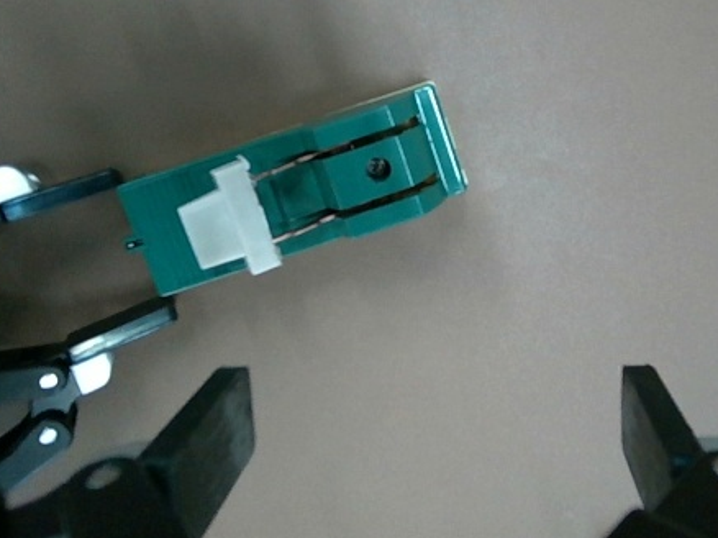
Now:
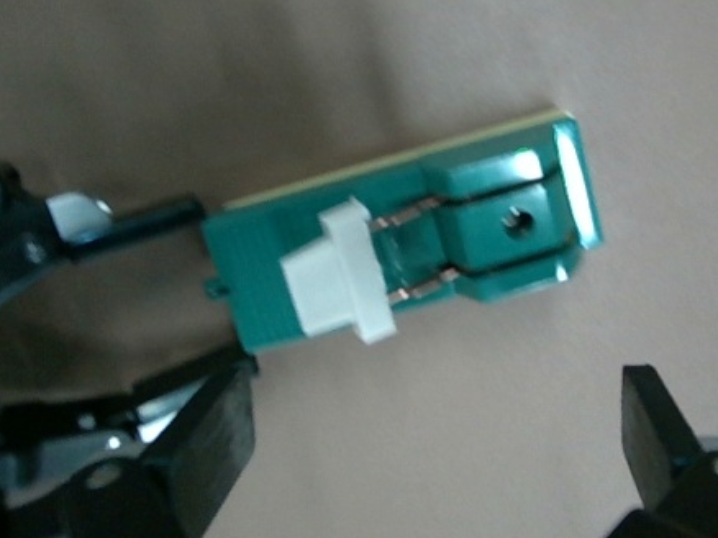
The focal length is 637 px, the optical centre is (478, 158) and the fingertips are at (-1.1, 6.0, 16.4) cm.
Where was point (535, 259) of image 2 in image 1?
[395, 199]
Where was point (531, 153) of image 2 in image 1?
[387, 110]
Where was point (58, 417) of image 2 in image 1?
[0, 358]
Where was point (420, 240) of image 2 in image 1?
[302, 191]
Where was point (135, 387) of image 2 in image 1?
[69, 335]
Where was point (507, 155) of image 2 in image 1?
[366, 112]
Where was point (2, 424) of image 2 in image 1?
out of view
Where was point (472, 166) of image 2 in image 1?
[336, 124]
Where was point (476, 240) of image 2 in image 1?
[343, 185]
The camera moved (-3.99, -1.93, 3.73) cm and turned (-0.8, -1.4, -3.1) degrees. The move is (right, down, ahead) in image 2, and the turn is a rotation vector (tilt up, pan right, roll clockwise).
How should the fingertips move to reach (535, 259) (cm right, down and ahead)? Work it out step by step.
In image 1: (395, 199)
Lens distortion: small
Corrected for the turn = (395, 199) rotated by (0.8, 1.4, 3.1) degrees = (409, 186)
Parallax in x = 409 − 535 = -126 px
Pixels from centre = 409 − 478 = -69 px
Depth = (focal length × move right − pixels from centre × move ahead) ÷ parallax = (637 × (-3.99) − (-69) × 3.73) ÷ (-126) = (-2541.63 − (-257.37)) ÷ (-126) = -2284.26 ÷ (-126) = 18.1 cm
Right of the camera = (x − centre x) × depth ÷ focal length = (535 − 478) × 18.1 ÷ 637 = 1.6 cm
Down from the camera = (y − centre y) × depth ÷ focal length = (259 − 158) × 18.1 ÷ 637 = 2.9 cm
From the fingertips = (right, down, depth) − fingertips = (1.6, 2.9, 18.1) − (-1.1, 6.0, 16.4) = (2.7, -3.1, 1.7) cm
Would closing now pinch that exact spot? no
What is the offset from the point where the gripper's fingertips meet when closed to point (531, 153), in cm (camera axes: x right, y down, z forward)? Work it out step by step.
In image 1: (387, 110)
Lens distortion: small
Corrected for the turn = (387, 110) rotated by (0.8, 1.4, 3.1) degrees = (406, 97)
Parallax in x = 406 − 531 = -125 px
Pixels from centre = 406 − 478 = -72 px
Depth = (focal length × move right − pixels from centre × move ahead) ÷ parallax = (637 × (-3.99) − (-72) × 3.73) ÷ (-125) = (-2541.63 − (-268.56)) ÷ (-125) = -2273.07 ÷ (-125) = 18.2 cm
Right of the camera = (x − centre x) × depth ÷ focal length = (531 − 478) × 18.2 ÷ 637 = 1.5 cm
Down from the camera = (y − centre y) × depth ÷ focal length = (153 − 158) × 18.2 ÷ 637 = -0.1 cm
From the fingertips = (right, down, depth) − fingertips = (1.5, -0.1, 18.2) − (-1.1, 6.0, 16.4) = (2.6, -6.1, 1.8) cm
Would closing now pinch that exact spot? no
